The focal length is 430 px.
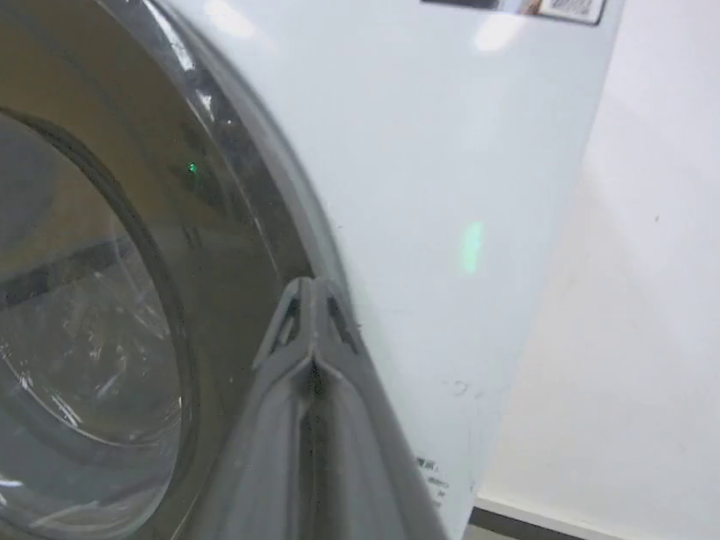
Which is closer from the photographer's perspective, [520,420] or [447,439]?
[447,439]

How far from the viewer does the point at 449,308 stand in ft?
0.622

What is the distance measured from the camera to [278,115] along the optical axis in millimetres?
180

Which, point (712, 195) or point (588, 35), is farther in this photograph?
point (712, 195)

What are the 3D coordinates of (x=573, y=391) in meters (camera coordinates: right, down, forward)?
(0.328, 0.188, 0.696)

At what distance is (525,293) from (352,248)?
7.4 cm

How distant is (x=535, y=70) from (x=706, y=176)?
523 millimetres

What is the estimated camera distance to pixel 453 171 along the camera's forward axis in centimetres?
17.5

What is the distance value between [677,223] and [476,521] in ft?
1.944

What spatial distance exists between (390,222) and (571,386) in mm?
629

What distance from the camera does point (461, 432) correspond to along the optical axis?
20.4cm

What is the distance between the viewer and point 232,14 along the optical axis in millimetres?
171

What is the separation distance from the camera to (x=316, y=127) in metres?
0.178

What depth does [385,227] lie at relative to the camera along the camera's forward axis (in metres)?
0.185

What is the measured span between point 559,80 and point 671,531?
2.946 feet

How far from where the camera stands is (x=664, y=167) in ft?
1.814

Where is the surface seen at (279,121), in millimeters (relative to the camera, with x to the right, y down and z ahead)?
(-35, -64, 180)

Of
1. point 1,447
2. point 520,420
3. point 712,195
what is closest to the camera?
point 1,447

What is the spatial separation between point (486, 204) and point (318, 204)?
6.9cm

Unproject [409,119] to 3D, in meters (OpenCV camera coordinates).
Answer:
(0.019, -0.060, 0.173)

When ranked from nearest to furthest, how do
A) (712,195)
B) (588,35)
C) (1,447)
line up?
1. (588,35)
2. (1,447)
3. (712,195)

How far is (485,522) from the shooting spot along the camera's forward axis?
80.1cm

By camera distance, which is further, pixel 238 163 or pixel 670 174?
pixel 670 174
